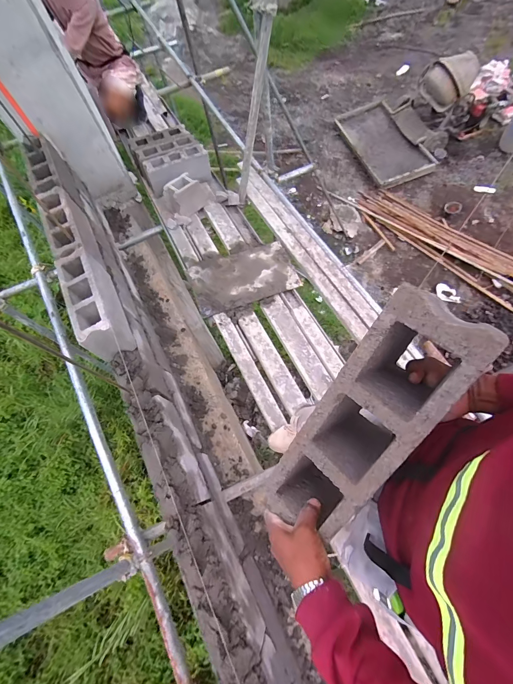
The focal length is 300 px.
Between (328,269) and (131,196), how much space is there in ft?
5.637

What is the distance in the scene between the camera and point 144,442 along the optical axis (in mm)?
1078

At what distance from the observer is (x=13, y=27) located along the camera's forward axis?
4.669 feet

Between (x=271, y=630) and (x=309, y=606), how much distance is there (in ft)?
3.206

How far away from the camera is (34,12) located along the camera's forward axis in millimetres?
1438

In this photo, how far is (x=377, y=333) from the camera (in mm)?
374

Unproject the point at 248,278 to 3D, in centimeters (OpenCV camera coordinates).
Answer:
(-4.9, -37.8, 181.6)

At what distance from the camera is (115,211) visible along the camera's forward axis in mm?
2351

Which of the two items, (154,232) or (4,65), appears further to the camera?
(154,232)

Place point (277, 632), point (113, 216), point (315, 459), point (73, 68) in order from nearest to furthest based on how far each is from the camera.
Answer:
point (315, 459)
point (277, 632)
point (73, 68)
point (113, 216)

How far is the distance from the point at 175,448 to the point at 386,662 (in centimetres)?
87.7

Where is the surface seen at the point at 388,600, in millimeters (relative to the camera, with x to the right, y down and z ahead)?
(227, 443, 522)

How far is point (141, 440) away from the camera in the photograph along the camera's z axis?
42.38 inches

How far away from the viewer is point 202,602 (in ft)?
2.829

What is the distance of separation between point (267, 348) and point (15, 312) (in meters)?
1.797

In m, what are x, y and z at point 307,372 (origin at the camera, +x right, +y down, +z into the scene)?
(0.263, 0.154, 1.555)

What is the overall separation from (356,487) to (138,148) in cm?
260.5

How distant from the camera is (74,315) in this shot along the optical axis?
1095 mm

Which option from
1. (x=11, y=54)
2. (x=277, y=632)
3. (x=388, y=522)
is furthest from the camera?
(x=11, y=54)

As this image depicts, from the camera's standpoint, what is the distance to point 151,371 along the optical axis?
4.239 ft

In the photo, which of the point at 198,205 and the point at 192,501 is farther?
the point at 198,205

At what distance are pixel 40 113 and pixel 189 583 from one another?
245.1cm

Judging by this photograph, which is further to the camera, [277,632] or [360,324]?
[360,324]
